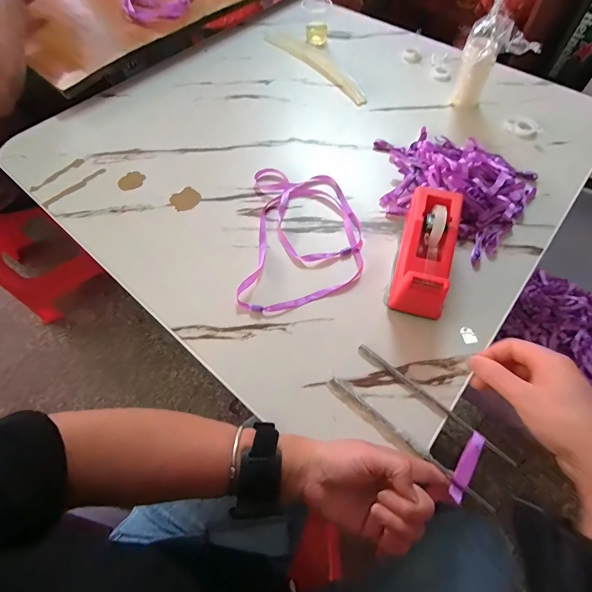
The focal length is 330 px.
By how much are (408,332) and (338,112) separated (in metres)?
0.457

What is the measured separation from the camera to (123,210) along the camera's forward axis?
1.638 feet

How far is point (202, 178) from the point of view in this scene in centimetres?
51.6

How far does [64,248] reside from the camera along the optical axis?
143.7 cm

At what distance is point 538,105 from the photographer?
57.4cm

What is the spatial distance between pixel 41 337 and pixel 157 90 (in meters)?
0.978

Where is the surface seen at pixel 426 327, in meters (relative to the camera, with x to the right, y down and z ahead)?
(0.156, 0.037, 0.386)

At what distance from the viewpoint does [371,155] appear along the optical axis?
0.533m

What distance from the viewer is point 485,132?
21.78 inches

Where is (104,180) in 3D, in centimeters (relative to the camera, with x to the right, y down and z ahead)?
(-30.3, -18.6, 53.1)

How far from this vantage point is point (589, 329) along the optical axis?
27.23 inches

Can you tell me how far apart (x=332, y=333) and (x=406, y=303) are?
92mm

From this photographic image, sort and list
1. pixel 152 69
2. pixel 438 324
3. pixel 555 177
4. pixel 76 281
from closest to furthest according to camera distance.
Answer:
pixel 438 324 < pixel 555 177 < pixel 152 69 < pixel 76 281

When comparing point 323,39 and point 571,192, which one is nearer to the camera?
point 571,192

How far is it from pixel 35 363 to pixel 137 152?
1.002 m

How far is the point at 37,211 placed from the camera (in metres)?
1.289

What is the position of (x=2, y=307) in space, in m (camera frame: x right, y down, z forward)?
(-1.111, 0.038, 1.320)

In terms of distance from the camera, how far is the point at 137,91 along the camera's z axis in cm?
66.4

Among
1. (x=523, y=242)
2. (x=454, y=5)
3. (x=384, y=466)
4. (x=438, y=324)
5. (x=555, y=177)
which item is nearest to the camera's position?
(x=384, y=466)

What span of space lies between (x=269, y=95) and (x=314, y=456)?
2.050ft

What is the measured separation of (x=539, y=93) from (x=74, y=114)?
887 mm

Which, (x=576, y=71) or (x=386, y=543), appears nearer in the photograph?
(x=386, y=543)

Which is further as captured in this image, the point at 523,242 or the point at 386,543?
the point at 523,242
